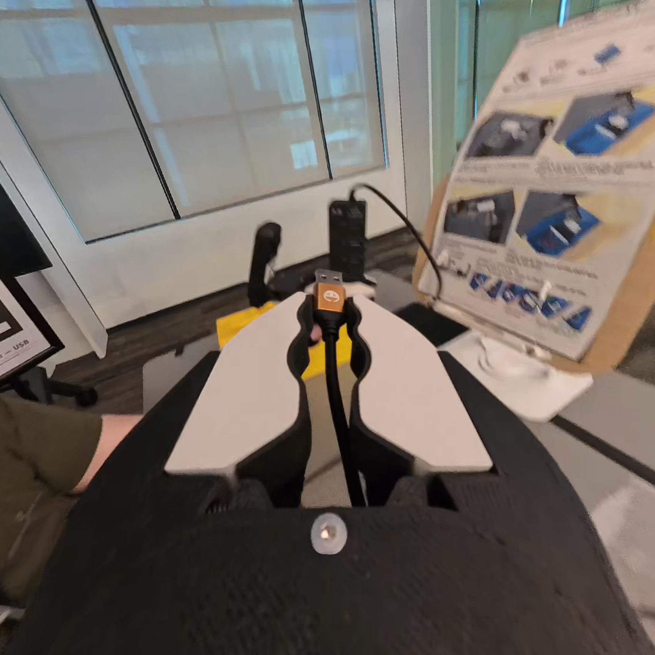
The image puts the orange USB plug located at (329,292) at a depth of 0.13 m.
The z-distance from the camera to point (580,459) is 0.42 m.
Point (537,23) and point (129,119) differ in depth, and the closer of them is point (129,119).
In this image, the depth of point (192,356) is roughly 0.82 m.
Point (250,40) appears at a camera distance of 2.47 m.
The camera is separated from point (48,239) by 2.30 m.
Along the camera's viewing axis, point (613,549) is 0.34 m out.
